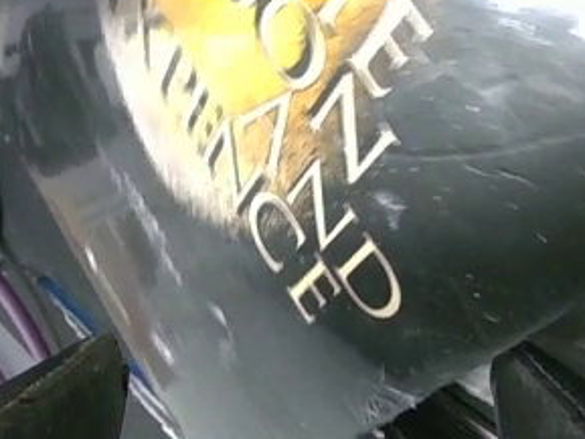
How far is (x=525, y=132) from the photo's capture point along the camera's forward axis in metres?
0.108

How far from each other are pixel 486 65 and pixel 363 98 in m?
0.024

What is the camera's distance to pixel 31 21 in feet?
0.733

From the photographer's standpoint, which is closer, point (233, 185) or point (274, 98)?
point (274, 98)

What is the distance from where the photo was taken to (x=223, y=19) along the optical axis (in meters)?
0.149

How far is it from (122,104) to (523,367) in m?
0.115

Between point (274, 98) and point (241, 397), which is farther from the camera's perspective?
point (241, 397)

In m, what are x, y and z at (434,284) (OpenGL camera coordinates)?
(0.024, -0.011, -0.131)

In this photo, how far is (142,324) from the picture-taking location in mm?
232

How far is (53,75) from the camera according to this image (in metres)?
0.221

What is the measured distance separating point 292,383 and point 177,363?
0.184ft

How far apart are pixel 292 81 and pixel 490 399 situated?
7.4 centimetres

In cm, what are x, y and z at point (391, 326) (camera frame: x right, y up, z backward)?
(1.8, -2.0, -14.4)

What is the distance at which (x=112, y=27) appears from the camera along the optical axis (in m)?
0.183

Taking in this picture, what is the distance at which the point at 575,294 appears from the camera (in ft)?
0.369

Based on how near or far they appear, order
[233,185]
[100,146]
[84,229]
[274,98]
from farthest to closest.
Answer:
[84,229] > [100,146] > [233,185] > [274,98]

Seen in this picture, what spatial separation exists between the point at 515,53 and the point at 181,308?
0.127 metres

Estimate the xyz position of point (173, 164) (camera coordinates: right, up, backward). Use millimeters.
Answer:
(-27, 12, -184)

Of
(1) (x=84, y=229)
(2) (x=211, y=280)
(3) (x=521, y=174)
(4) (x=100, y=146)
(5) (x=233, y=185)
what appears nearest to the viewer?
(3) (x=521, y=174)

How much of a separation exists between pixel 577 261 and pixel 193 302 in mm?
114

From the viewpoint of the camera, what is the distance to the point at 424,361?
0.142 metres

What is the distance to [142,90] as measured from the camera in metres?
0.183

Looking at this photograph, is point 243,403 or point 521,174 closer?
point 521,174
